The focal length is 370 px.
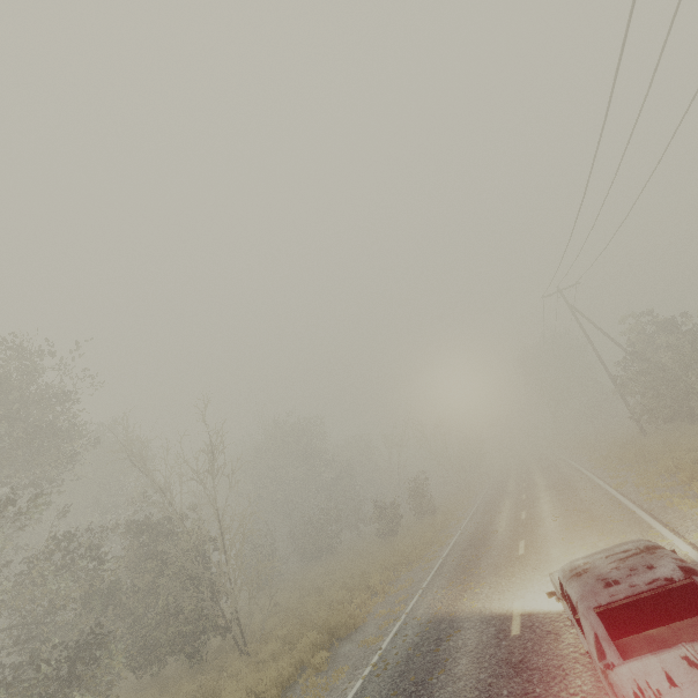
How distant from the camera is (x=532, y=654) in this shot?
20.0 ft

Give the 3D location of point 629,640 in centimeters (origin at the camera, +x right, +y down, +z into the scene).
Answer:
(307, 320, 395)

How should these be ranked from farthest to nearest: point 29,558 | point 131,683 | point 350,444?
point 350,444 → point 131,683 → point 29,558

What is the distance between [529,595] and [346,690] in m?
4.64

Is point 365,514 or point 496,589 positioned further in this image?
point 365,514

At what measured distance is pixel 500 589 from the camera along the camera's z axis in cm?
929

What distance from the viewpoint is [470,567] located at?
12194 mm

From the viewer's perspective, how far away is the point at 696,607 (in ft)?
14.6

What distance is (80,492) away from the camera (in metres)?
29.2

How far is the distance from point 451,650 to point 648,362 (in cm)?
2404

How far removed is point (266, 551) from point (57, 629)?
1479cm

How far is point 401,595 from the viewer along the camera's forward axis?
13.4 meters

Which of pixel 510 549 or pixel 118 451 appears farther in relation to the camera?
pixel 118 451

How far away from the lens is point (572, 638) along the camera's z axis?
239 inches

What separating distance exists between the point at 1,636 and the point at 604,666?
3232 cm

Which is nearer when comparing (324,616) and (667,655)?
(667,655)

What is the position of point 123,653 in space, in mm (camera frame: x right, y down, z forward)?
(-7603, 10316, 12591)

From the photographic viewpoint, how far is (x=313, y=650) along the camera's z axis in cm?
1069

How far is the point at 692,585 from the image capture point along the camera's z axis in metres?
4.51

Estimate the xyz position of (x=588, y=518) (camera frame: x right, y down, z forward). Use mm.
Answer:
(8054, 5696, 12144)

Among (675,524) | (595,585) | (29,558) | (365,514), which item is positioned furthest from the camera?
(365,514)

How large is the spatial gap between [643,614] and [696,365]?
2496 cm
